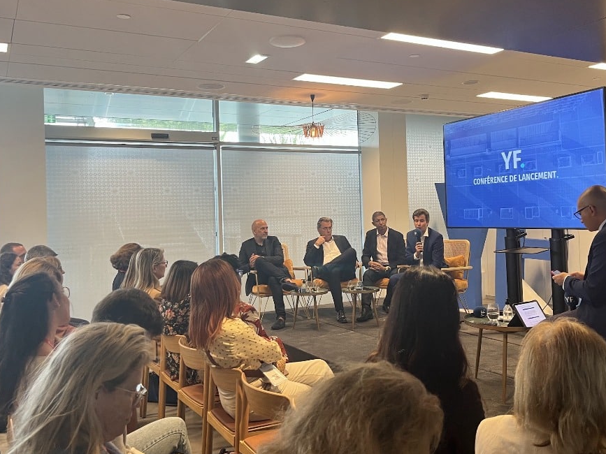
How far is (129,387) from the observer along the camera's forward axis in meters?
1.44

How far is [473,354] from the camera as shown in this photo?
5688mm

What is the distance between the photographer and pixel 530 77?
255 inches

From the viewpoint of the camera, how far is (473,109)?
8596 millimetres

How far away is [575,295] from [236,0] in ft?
8.97

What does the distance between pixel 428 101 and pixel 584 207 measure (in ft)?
14.4

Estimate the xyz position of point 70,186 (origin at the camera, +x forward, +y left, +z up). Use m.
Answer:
(7.53, 2.89, 0.51)

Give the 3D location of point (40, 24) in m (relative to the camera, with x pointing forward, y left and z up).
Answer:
(4.37, 1.88, 1.46)

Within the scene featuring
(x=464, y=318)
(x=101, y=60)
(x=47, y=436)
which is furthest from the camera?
(x=101, y=60)

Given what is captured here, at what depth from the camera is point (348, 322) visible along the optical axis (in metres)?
7.55

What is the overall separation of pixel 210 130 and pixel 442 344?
22.5ft

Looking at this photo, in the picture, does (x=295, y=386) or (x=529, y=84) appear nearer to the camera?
(x=295, y=386)

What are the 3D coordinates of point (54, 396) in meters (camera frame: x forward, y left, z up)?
(1.34, 0.55, -0.38)

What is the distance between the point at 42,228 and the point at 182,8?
407 cm

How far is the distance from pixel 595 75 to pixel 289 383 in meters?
5.25

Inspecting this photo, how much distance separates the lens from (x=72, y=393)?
1340mm

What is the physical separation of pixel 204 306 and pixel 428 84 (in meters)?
4.64

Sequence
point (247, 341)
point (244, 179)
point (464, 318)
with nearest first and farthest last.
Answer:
point (247, 341) → point (464, 318) → point (244, 179)

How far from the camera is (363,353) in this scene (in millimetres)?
5825

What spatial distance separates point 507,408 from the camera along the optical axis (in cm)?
399

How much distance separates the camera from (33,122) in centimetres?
710

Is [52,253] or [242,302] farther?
[52,253]

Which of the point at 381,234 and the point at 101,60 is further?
the point at 381,234
